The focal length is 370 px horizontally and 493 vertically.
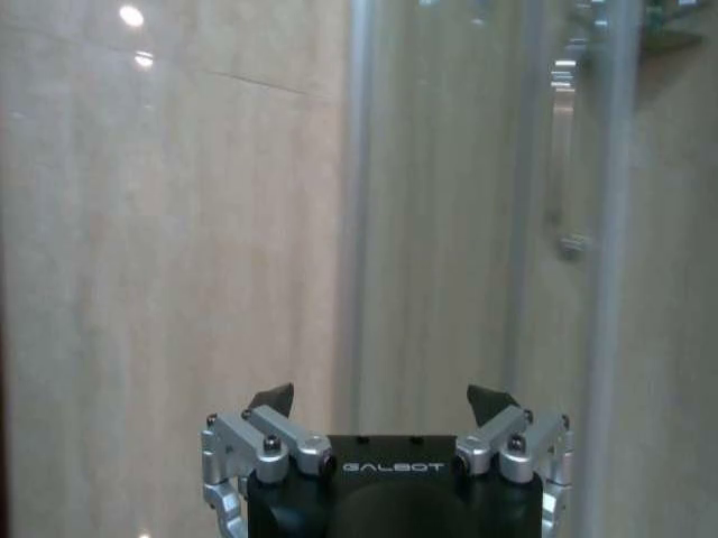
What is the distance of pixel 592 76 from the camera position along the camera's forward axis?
1.113 ft

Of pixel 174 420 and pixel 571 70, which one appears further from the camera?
pixel 174 420

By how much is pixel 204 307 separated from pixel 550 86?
552 mm

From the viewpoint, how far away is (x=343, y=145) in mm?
697

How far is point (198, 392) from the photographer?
0.63m

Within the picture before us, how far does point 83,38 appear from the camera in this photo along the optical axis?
519mm

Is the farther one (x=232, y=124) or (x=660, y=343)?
(x=660, y=343)

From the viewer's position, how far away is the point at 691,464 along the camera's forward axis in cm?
89.5

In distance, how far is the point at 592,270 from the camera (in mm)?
342

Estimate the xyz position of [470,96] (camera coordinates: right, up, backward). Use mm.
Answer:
(137, 166, -457)

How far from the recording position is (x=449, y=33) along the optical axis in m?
0.50

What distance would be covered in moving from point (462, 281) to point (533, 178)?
133mm

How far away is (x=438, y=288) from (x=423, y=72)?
24.8 centimetres

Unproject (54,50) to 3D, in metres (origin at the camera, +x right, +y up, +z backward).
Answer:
(-0.424, 0.231, -0.506)

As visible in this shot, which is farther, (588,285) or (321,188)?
(321,188)

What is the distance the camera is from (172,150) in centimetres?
57.7

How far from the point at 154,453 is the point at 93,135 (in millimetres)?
386

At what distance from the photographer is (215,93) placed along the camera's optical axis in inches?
23.56

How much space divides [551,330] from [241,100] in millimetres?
535

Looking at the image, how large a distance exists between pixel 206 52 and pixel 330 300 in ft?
1.26

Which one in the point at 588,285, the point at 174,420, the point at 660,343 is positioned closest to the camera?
the point at 588,285

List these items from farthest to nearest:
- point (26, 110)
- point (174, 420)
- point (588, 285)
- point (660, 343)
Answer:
point (660, 343) → point (174, 420) → point (26, 110) → point (588, 285)

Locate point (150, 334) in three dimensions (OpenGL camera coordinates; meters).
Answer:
(-0.339, -0.074, -0.587)
